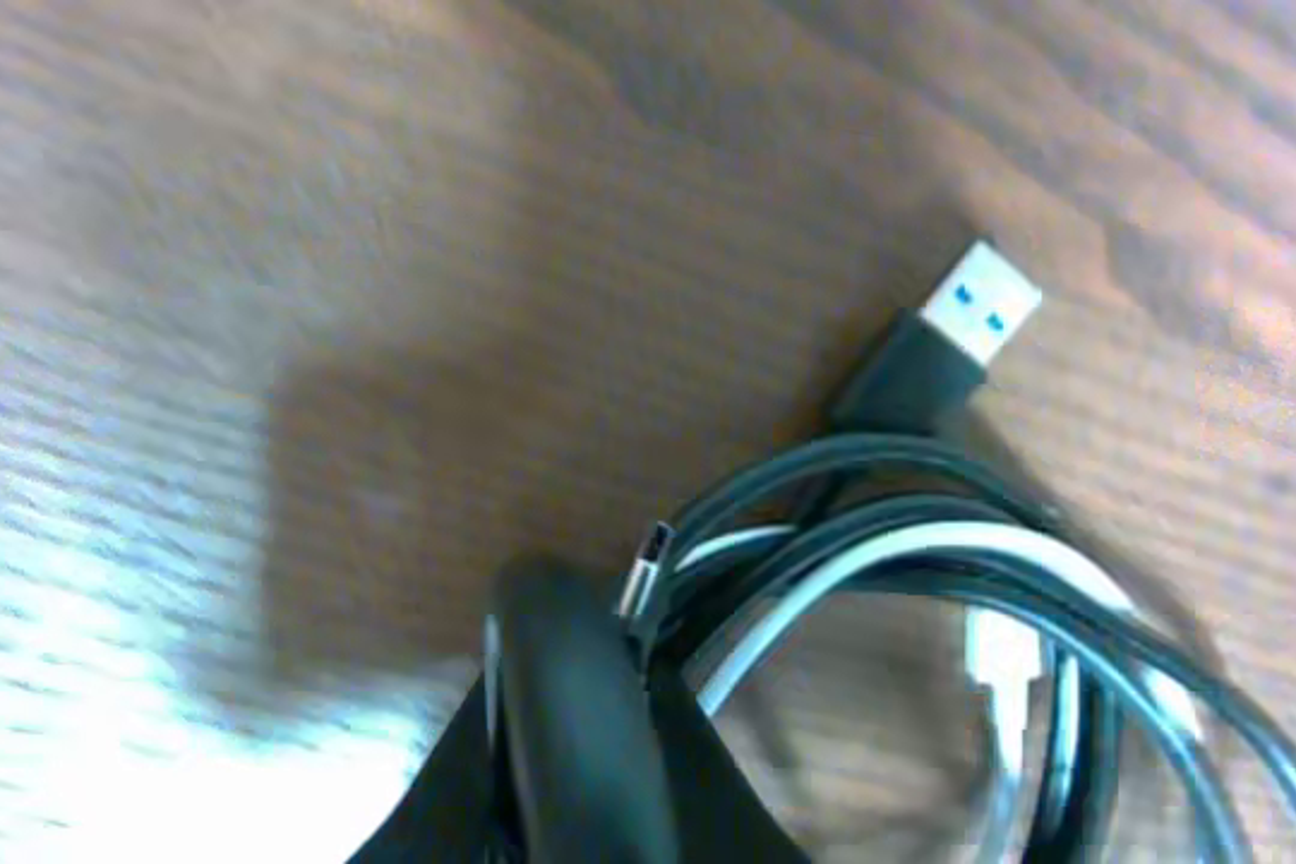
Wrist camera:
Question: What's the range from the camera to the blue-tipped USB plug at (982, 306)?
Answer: ~11.6 cm

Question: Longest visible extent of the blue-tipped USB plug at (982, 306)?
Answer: ~3.3 cm

